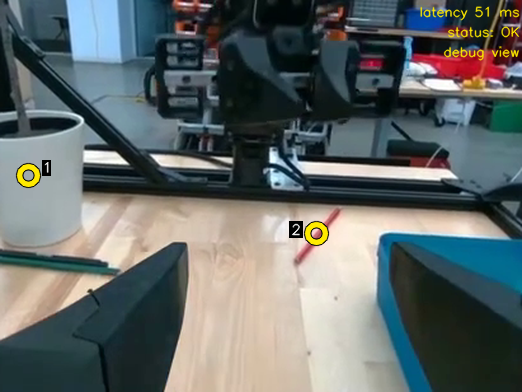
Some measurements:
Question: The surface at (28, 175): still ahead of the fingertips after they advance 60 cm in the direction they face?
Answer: No

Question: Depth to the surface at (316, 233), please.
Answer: 53.9 cm

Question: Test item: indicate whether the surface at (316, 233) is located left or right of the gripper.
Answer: Right

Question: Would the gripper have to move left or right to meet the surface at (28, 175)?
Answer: Left

